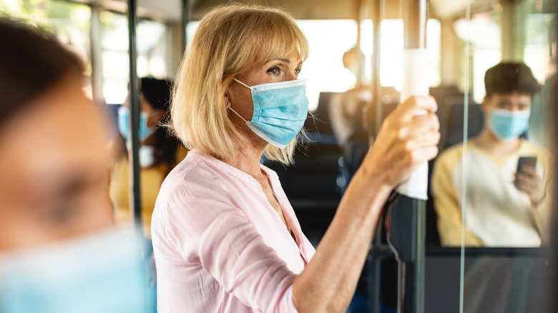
What distance separates the person in background wearing mask @ <496, 171> from pixel <281, 101>?
Roughly 124 cm.

How much more distant than pixel <166, 268> is the person in background wearing mask @ <496, 171>?
Roughly 117 cm.

Would pixel <204, 51> be more than 77 cm from the camera in this shot? Write 1 for yes and 0 for no.
1

From the camera, how far is pixel <281, 101>?
Roughly 160 cm.

In this picture, how far from the camera is pixel <71, 173>?
Roughly 99 cm.

If I drew a straight line from pixel <166, 268> to pixel <71, 173>, how long would it be?
Roughly 48 cm.

